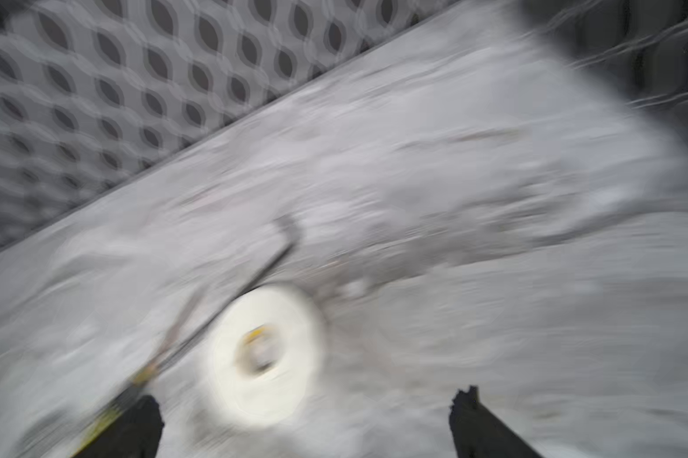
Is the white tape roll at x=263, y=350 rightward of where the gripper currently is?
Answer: No.
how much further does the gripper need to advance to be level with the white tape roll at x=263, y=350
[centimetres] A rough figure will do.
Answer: Approximately 15 centimetres.
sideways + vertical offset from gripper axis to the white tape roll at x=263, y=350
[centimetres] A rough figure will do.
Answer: Left 4 centimetres; down 13 centimetres.
